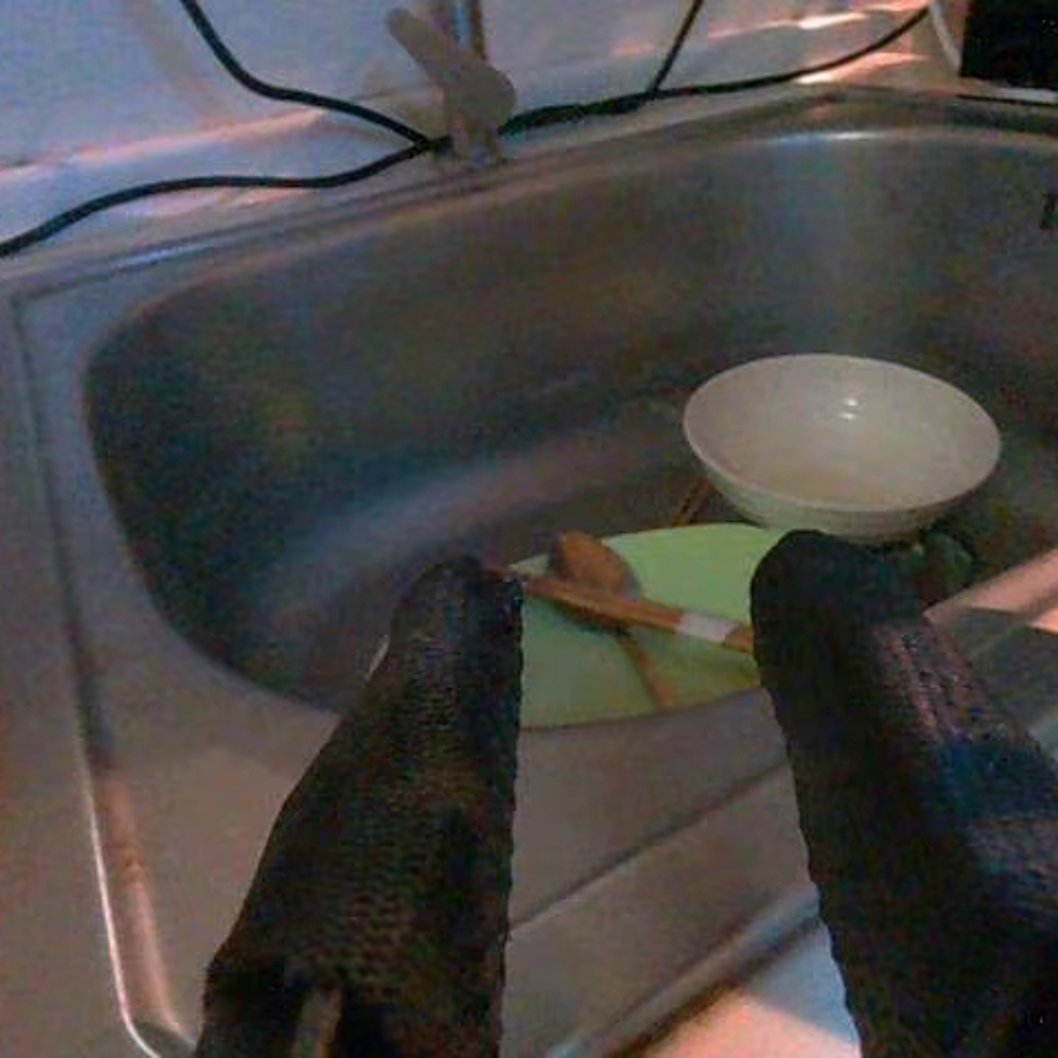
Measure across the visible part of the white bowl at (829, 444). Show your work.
True span: about 15.9 cm
Edge pixels: (683, 419), (989, 472)
Span in the image = sqrt((989 - 683)^2 + (472 - 419)^2) = 311 px
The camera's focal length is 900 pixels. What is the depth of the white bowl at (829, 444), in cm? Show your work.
Distance = focal length * true span / span in the image = 900 * 15.9 / 311 = 46.0 cm
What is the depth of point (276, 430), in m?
0.43
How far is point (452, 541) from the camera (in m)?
0.48
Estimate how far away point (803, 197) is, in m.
0.52
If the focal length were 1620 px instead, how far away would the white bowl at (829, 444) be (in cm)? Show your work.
Distance = focal length * true span / span in the image = 1620 * 15.9 / 311 = 82.8 cm
